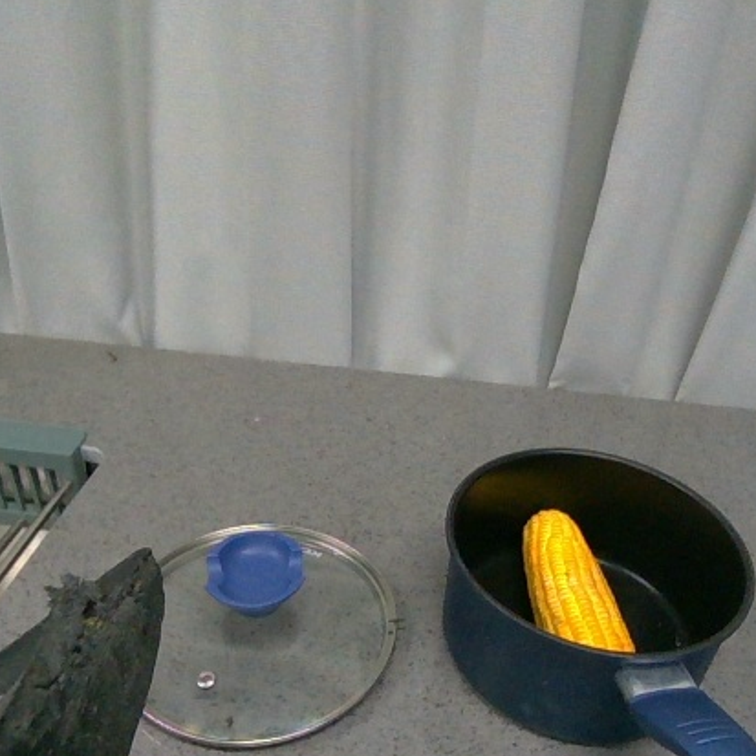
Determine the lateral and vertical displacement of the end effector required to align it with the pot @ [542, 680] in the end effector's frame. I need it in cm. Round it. 7 cm to the right, then 22 cm down
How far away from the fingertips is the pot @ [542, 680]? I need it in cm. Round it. 29 cm
